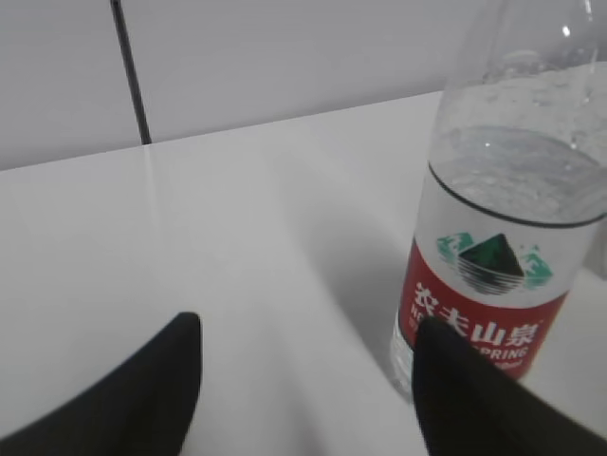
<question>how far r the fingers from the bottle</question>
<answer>approximately 7 cm</answer>
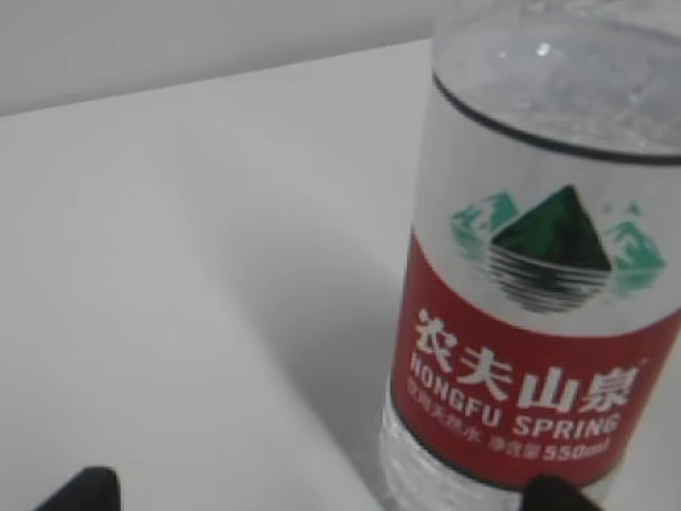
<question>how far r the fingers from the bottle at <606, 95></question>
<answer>approximately 8 cm</answer>
